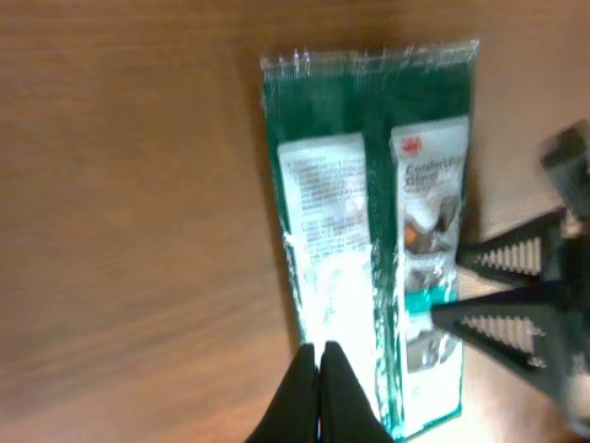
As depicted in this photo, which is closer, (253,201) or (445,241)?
(253,201)

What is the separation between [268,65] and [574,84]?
24.3cm

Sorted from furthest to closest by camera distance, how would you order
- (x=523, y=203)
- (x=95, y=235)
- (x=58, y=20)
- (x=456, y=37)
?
(x=523, y=203) > (x=456, y=37) > (x=95, y=235) > (x=58, y=20)

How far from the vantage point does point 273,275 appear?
0.837ft

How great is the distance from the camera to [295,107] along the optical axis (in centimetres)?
22.5

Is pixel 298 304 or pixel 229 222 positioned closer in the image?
pixel 229 222

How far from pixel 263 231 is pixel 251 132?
59 mm

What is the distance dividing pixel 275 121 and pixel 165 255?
0.097 metres

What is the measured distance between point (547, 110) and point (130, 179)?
11.60 inches

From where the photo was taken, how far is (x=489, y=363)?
1.144 feet

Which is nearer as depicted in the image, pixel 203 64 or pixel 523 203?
pixel 203 64

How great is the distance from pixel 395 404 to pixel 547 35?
0.297m

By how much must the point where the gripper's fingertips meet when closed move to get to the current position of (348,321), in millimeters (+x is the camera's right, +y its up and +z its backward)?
(31, -35, -177)

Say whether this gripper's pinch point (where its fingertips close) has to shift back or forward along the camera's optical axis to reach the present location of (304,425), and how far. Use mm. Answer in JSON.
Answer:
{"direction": "back", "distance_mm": 32}

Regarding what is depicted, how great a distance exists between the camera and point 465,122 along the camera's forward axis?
0.260 m

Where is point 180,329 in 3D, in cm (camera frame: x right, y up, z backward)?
(-6.9, -6.5, -24.5)

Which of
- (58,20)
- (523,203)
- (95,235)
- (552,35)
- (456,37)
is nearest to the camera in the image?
(58,20)

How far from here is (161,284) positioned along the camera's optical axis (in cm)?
23.4

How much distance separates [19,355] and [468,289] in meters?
0.301

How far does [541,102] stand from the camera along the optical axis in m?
0.286

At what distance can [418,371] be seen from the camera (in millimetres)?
303

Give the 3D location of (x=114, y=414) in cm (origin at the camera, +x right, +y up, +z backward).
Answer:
(-10.8, -11.6, -24.7)

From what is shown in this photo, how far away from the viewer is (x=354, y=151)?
240 mm

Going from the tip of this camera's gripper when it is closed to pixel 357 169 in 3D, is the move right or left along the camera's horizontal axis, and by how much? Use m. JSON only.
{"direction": "right", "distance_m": 0.032}

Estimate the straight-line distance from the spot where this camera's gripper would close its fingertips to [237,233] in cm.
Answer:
15.3

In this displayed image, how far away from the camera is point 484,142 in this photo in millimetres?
279

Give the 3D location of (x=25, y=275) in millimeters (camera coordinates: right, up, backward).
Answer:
(-136, -27, -211)
